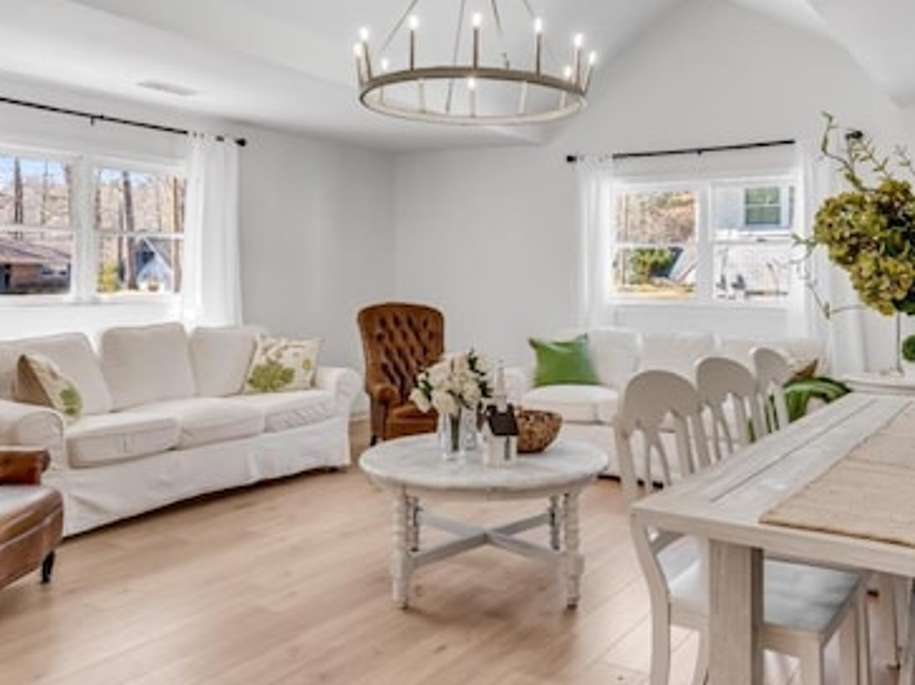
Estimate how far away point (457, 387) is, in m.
3.372
